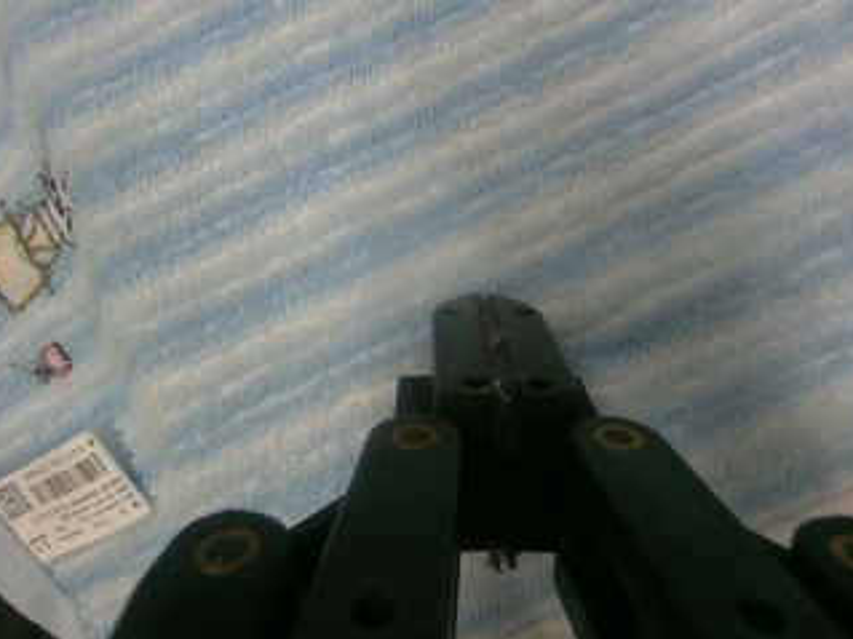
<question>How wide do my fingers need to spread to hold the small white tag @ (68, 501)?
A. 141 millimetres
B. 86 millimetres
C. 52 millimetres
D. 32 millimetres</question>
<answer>D</answer>
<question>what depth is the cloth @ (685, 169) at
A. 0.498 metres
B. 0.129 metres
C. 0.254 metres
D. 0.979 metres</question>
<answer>B</answer>
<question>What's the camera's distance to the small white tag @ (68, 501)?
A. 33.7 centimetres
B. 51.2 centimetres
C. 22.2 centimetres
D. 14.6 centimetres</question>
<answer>D</answer>
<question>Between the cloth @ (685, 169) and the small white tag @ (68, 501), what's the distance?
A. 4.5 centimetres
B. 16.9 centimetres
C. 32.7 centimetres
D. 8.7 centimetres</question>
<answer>B</answer>
